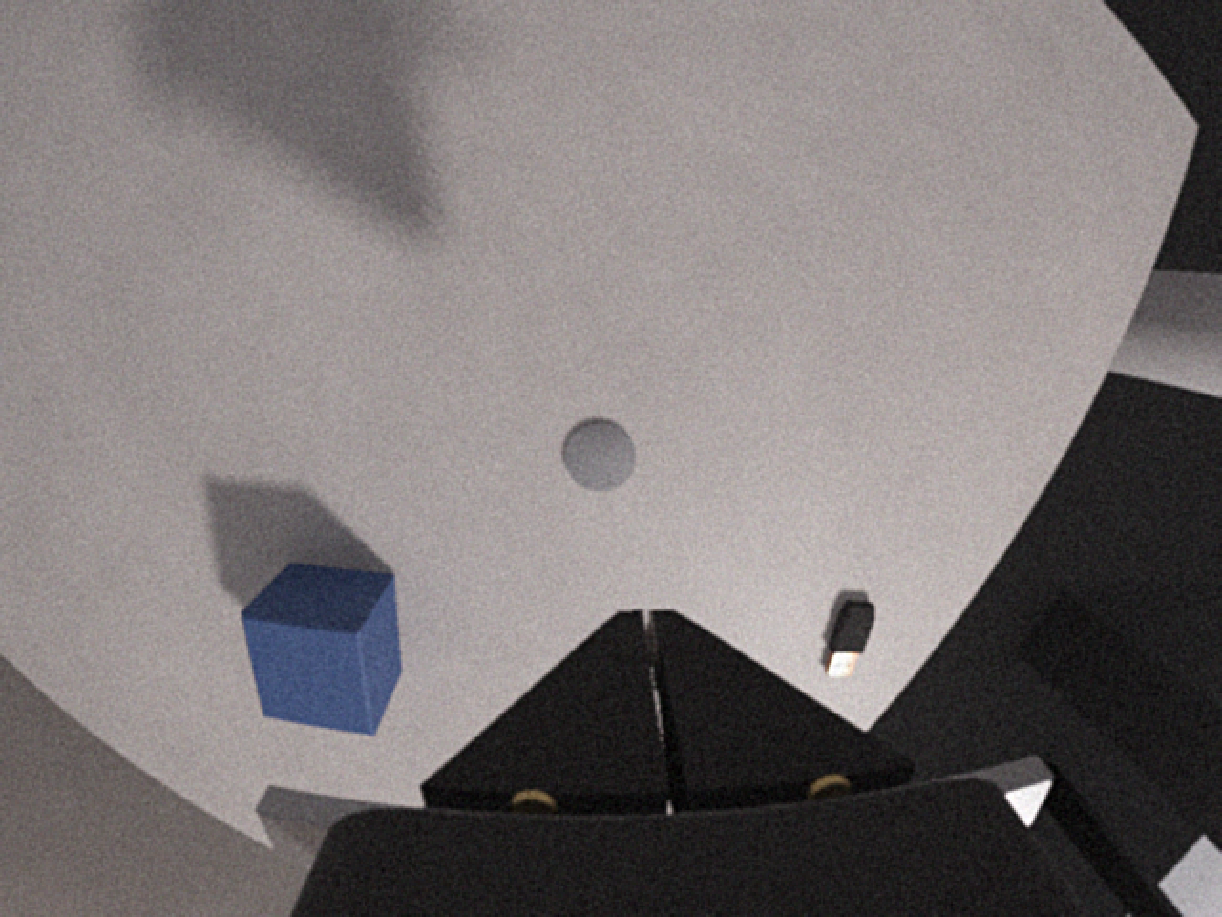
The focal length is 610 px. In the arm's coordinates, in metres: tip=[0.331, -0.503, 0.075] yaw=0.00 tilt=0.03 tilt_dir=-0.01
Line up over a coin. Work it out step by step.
Coin: at (600, 457)
Spot straight below the gripper: (617, 486)
Error right in the picture: about -0.006 m
Error up in the picture: about 0.011 m
Picture right, in the arm's axes = (cos(yaw), sin(yaw)) = (cos(0.00), sin(0.00)) = (1.000, 0.000)
Picture up, in the arm's axes = (-sin(yaw), cos(yaw)) = (0.000, 1.000)
Move = error right * picture right + error up * picture up = -0.006 * (1.000, 0.000) + 0.011 * (0.000, 1.000) = (-0.006, 0.011) m
Goal = tip + move = (0.331, -0.503) + (-0.006, 0.011) = (0.325, -0.492) m
Length of the move = sqrt((-0.006)^2 + 0.011^2) = 0.013 m
Lined up before moving (within 0.02 m)? 0.013 < 0.02, so yes
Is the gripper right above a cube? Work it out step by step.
Cube: at (325, 646)
Spot straight below the gripper: (617, 486)
Error right in the picture: about -0.099 m
Error up in the picture: about -0.042 m
Picture right, in the arm's axes = (cos(yaw), sin(yaw)) = (cos(0.00), sin(0.00)) = (1.000, 0.000)
Picture up, in the arm's axes = (-sin(yaw), cos(yaw)) = (0.000, 1.000)
Move = error right * picture right + error up * picture up = -0.099 * (1.000, 0.000) + (-0.042) * (0.000, 1.000) = (-0.099, -0.042) m
Goal = tip + move = (0.331, -0.503) + (-0.099, -0.042) = (0.232, -0.545) m
Length of the move = sqrt((-0.099)^2 + (-0.042)^2) = 0.108 m
Lined up (within 0.02 m)? 0.108 >= 0.02, so no
